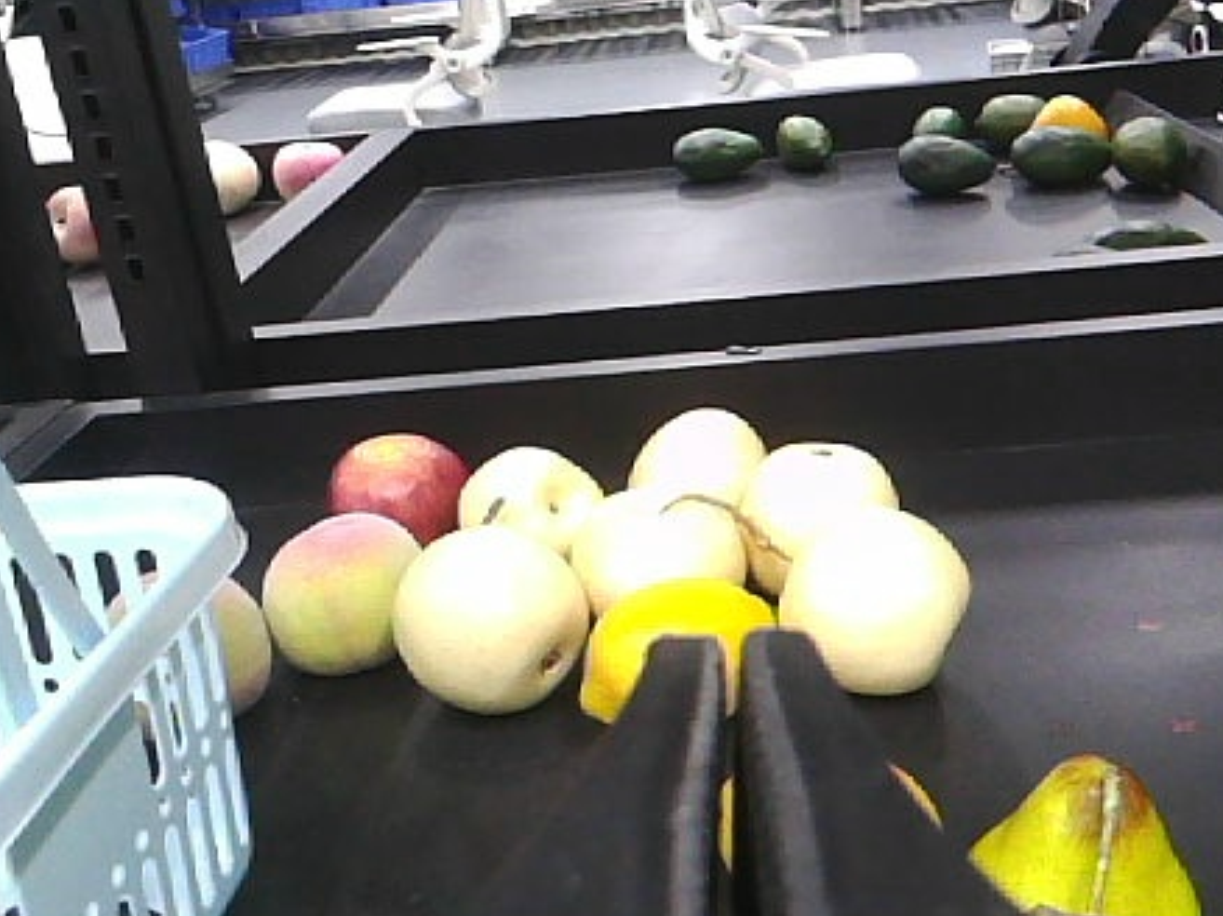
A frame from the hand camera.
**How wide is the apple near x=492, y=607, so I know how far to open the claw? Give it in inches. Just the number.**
3.2

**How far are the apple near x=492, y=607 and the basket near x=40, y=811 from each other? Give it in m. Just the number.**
0.233

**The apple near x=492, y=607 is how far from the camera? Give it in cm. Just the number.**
59.9

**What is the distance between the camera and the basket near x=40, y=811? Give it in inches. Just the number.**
15.2

